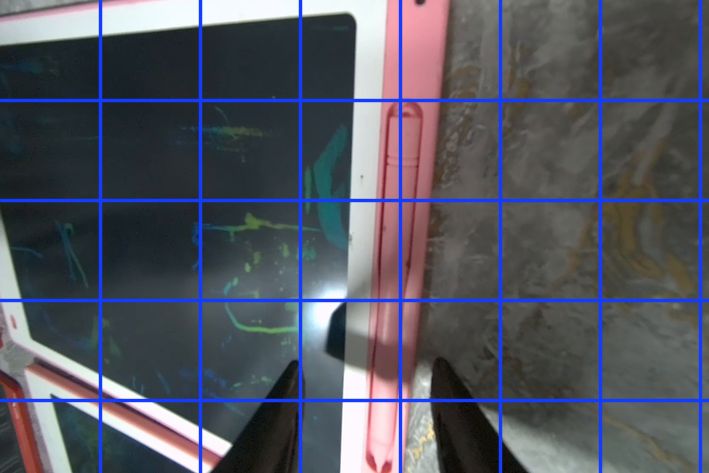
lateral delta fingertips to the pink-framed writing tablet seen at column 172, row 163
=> 3.1 inches to the left
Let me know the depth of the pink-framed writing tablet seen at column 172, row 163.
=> about 4.5 inches
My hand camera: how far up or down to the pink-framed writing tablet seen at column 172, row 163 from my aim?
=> 2.1 inches up
